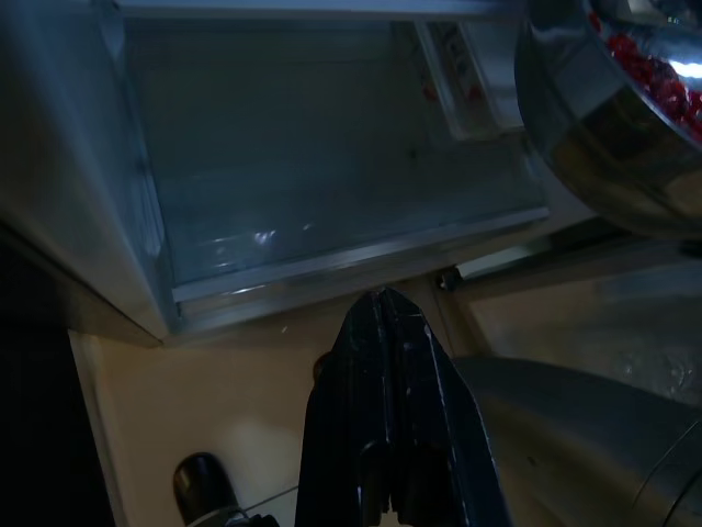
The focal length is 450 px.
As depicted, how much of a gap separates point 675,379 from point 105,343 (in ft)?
2.176

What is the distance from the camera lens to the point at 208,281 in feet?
1.345

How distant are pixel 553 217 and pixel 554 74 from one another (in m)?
0.320

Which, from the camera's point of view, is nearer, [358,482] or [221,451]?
[358,482]

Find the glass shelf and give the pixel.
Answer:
(328, 198)

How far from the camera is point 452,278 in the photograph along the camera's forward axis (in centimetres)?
76.0

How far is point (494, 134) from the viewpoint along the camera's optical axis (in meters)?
0.413

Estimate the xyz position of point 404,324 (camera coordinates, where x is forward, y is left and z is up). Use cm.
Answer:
(8.7, -1.0, -1.2)

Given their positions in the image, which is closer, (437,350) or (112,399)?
(437,350)

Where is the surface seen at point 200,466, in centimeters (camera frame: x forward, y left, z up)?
(60.2, 20.8, -27.6)

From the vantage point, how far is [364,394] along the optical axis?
0.074 meters

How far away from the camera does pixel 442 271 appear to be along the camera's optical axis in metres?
0.775

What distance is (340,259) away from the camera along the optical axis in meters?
0.459

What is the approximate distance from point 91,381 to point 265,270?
327 millimetres

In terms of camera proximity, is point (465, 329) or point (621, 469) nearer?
point (621, 469)

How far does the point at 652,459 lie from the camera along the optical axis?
0.776 ft

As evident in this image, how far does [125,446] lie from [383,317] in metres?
0.617

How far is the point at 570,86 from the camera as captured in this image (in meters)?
0.210
